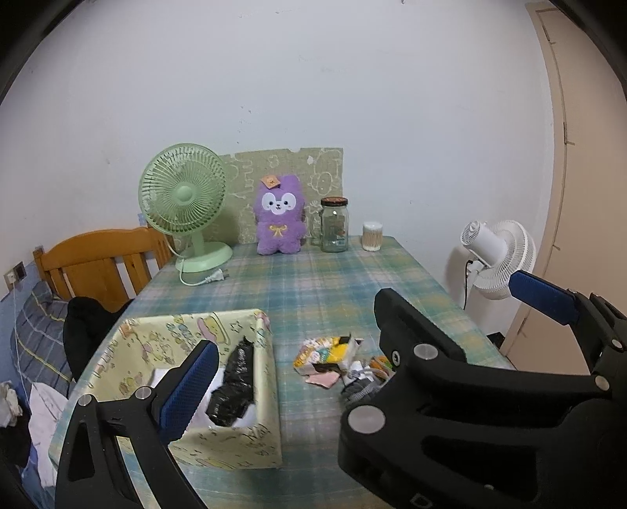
**Determine whether the white fan at (504, 248) must move left or right to become horizontally centred in the image.**
Left

**With the yellow cartoon-print box at (144, 345) as the destination, does the purple plush travel closer to the camera or farther from the camera?**
Closer

**relative to the green desk fan at (183, 183), is the yellow cartoon-print box at (144, 345) down or up in the photo**
Down

**The white fan at (504, 248) is fixed in place. Closer to the camera or farther from it: which way does the yellow cartoon-print box at (144, 345) have to go to reach it?**
Farther

